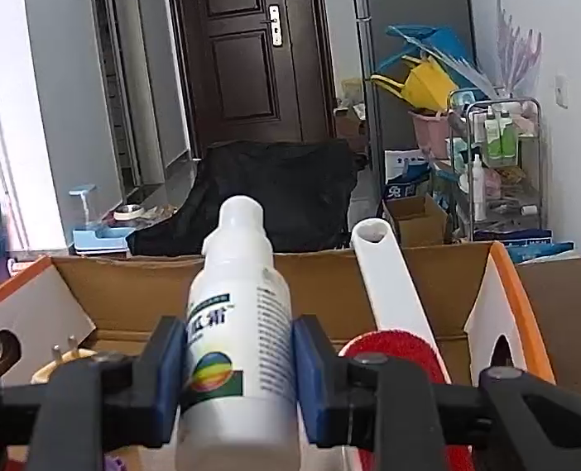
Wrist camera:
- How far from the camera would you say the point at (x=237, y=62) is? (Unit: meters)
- 4.51 meters
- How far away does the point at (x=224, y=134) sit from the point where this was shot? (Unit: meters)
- 4.70 meters
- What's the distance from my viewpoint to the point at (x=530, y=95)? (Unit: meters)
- 1.91 meters
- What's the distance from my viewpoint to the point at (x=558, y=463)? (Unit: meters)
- 0.07 meters
